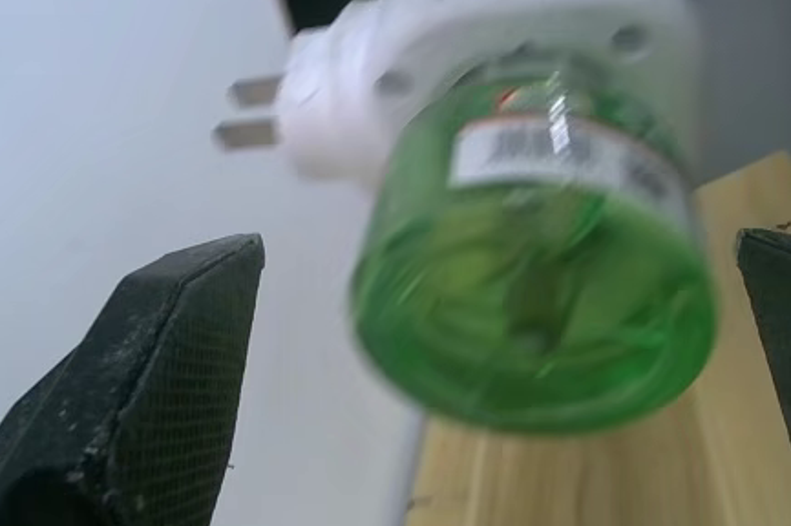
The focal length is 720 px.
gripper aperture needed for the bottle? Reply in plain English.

Probably around 4.5 cm.

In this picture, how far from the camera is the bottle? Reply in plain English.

Roughly 9.2 cm.

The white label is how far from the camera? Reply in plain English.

About 8.9 cm.

